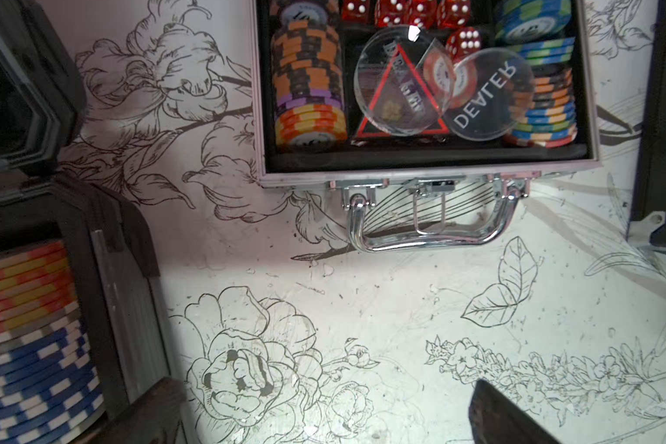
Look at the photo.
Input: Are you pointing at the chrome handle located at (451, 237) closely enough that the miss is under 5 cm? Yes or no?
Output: No
